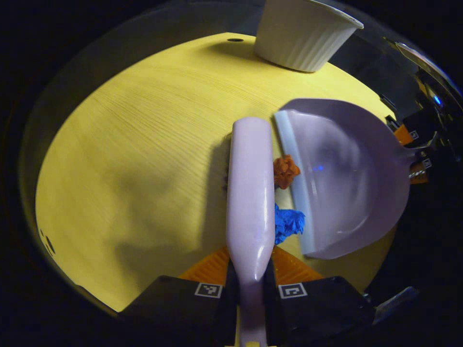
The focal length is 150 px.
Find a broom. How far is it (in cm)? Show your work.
Location: (250, 193)
Edges: (226, 232), (274, 232)
Size in pixels = 274 − 226 = 48 px
True size ≈ 3.4 cm
Depth = focal length × true size / size in pixels = 150 × 3.4 / 48 = 10.6 cm
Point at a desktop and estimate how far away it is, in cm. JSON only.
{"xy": [142, 144], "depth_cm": 16.0}
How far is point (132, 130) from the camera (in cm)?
16.2
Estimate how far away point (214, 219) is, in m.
0.15
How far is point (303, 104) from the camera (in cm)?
18.8
